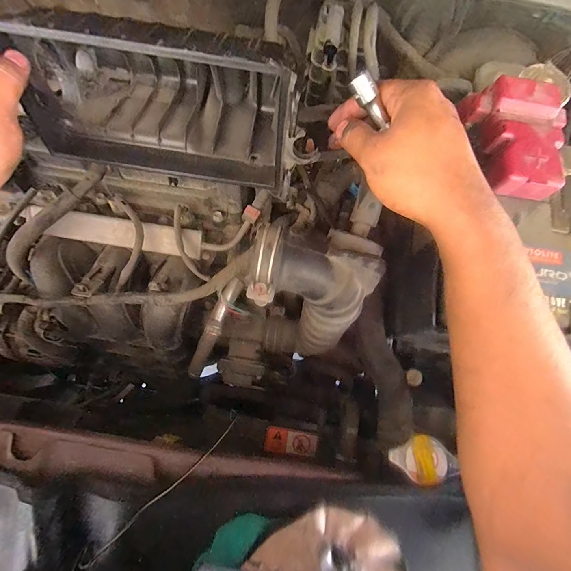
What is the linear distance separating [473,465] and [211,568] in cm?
21.6

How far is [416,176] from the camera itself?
0.207m

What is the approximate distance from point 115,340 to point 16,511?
0.195 m

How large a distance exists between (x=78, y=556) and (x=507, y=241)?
1.286ft

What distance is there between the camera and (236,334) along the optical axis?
44.5 cm

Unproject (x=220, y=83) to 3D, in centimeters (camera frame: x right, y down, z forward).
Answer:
(-7.1, -22.0, 34.3)

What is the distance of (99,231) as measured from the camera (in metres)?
0.370

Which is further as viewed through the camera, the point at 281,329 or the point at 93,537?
the point at 281,329

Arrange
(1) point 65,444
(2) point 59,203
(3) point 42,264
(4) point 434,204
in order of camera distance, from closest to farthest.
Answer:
(4) point 434,204 < (1) point 65,444 < (2) point 59,203 < (3) point 42,264

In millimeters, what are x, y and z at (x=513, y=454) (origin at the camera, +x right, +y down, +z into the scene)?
(141, 104, 194)

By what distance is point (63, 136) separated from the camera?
334 mm

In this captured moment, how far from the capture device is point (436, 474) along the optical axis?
275 mm

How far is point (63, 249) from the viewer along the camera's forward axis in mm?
387

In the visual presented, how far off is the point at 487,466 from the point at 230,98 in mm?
411

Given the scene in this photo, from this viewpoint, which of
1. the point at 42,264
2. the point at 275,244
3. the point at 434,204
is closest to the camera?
the point at 434,204

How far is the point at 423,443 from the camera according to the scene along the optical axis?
283 mm

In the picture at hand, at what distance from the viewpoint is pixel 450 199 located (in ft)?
0.657

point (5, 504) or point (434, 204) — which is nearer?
point (434, 204)

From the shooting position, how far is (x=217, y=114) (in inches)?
14.21

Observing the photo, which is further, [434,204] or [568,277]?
[568,277]

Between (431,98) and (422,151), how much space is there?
3.9 centimetres

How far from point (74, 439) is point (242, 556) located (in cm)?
17.7

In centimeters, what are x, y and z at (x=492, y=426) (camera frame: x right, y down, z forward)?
(13.6, 9.3, 20.7)
